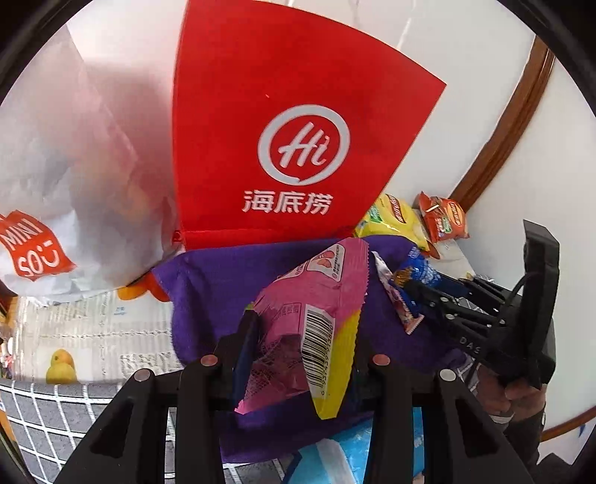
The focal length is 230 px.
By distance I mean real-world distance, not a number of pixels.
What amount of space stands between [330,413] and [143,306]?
223 millimetres

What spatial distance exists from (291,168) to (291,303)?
0.466 ft

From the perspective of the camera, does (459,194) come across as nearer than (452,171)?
No

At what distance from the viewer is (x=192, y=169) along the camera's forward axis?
168 millimetres

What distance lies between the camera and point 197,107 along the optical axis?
0.409 ft

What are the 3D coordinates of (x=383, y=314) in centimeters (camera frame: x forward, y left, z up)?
(28.3, -11.9, -7.4)

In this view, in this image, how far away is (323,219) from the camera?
0.267m

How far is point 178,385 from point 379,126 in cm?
23.5

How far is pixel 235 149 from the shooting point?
0.547ft

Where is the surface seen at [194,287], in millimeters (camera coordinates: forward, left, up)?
(216, 100, -29)

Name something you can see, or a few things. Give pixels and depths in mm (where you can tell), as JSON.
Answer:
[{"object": "white Miniso bag", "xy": [55, 186]}, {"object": "purple cloth", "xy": [209, 290], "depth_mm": 229}, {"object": "red Haidilao bag", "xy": [298, 141], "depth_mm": 177}]

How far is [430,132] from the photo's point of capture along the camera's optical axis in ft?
1.110

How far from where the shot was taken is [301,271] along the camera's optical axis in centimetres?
12.0

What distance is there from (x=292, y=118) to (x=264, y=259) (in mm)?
157

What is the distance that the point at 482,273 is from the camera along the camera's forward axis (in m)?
0.509

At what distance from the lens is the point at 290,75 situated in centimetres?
12.4

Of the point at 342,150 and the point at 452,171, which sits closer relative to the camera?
the point at 342,150

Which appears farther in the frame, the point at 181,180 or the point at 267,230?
the point at 267,230
